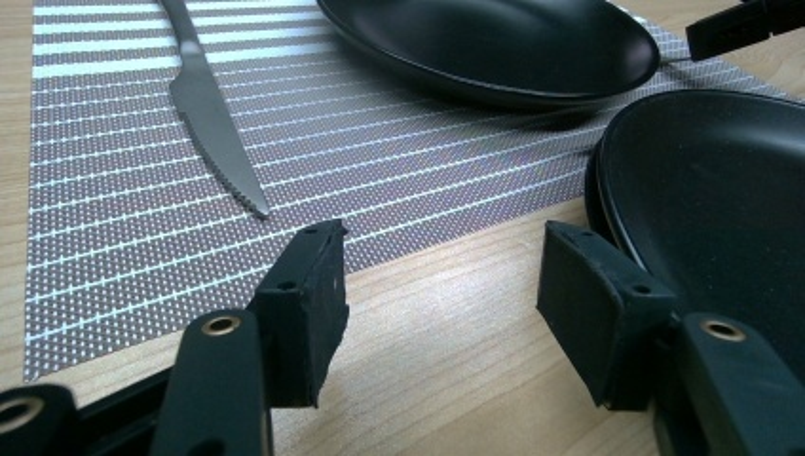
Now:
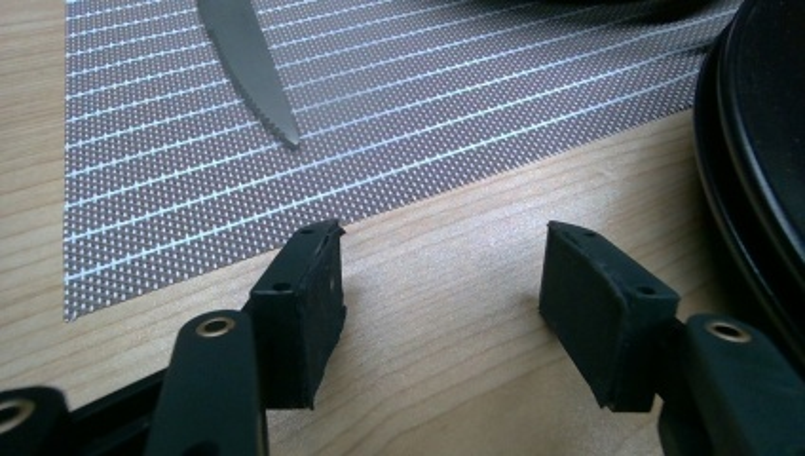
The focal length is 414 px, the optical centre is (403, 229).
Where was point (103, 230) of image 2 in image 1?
[70, 291]
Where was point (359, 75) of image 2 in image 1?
[320, 158]
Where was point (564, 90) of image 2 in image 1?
[489, 178]
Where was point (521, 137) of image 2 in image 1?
[458, 214]
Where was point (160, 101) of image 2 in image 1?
[131, 172]
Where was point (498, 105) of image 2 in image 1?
[434, 188]
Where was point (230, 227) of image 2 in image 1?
[203, 287]
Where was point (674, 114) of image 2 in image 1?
[573, 200]
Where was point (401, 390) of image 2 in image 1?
[368, 430]
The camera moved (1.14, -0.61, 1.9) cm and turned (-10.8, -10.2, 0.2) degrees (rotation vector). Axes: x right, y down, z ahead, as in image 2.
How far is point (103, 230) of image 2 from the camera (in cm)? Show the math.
Same point in image 1: (70, 291)
Lens distortion: small
With the camera's turn undone = (70, 291) rotated by (10.8, 10.2, -0.2) degrees = (180, 211)
Shift in x = 180 - 103 = 77 px
Pixels from centre = 180 - 403 = -223 px
Depth = (focal length × move right - pixels from centre × move ahead) / shift = (414 × 1.14 - (-223) × 1.9) / 77 = (471.96 - (-423.7)) / 77 = 895.66 / 77 = 11.6 cm
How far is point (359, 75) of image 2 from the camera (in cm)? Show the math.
Same point in image 1: (320, 158)
Lens distortion: small
With the camera's turn undone = (320, 158) rotated by (10.8, 10.2, -0.2) degrees = (392, 76)
Shift in x = 392 - 359 = 33 px
Pixels from centre = 392 - 403 = -11 px
Depth = (focal length × move right - pixels from centre × move ahead) / shift = (414 × 1.14 - (-11) × 1.9) / 33 = (471.96 - (-20.9)) / 33 = 492.86 / 33 = 14.9 cm
